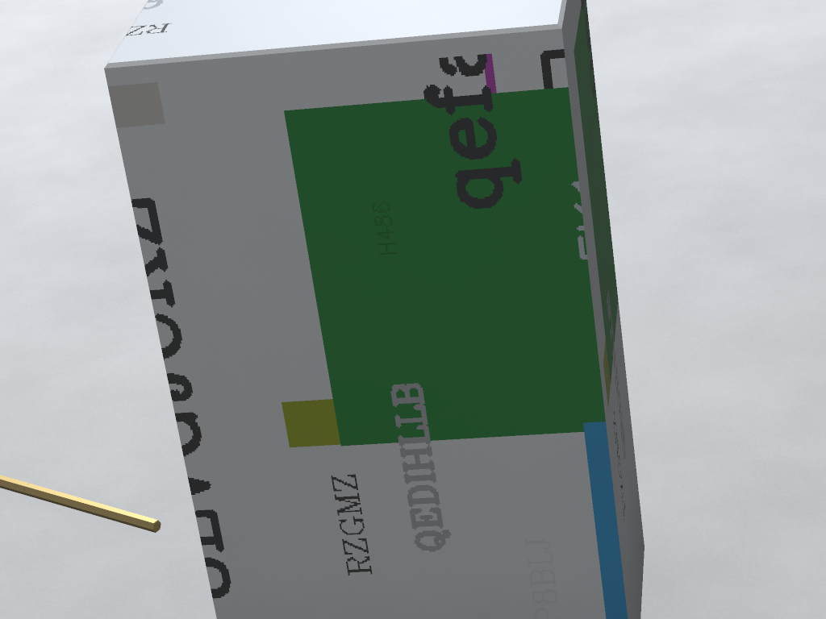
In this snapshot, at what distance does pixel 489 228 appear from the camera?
19.11 inches

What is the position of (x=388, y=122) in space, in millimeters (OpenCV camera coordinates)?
(-5, -38, 477)

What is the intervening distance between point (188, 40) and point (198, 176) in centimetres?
2.8

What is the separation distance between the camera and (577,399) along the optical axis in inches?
19.74

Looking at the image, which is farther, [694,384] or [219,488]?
[694,384]

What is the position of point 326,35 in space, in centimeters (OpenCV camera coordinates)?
(-1.8, -5.6, 47.7)

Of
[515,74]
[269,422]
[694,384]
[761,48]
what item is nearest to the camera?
[515,74]

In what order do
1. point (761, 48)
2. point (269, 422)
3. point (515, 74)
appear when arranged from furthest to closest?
1. point (761, 48)
2. point (269, 422)
3. point (515, 74)

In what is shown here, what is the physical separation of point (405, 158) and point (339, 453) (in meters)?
0.073

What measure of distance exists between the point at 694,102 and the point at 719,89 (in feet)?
0.048

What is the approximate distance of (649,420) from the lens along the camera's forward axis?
0.650 metres

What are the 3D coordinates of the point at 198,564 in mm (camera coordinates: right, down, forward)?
(-56, 67, 614)

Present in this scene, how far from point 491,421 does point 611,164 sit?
12.66 inches

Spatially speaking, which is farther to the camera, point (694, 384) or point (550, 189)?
point (694, 384)

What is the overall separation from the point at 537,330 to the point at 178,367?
7.9 centimetres

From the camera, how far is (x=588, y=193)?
1.636 ft

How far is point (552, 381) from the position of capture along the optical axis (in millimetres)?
500

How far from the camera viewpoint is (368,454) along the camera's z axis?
0.514 metres

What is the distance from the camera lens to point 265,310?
1.642 feet

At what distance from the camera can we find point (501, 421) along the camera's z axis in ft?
1.660

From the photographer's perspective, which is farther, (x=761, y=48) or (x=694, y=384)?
(x=761, y=48)

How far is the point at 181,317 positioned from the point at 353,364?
0.038 m

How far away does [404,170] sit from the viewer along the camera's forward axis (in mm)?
482
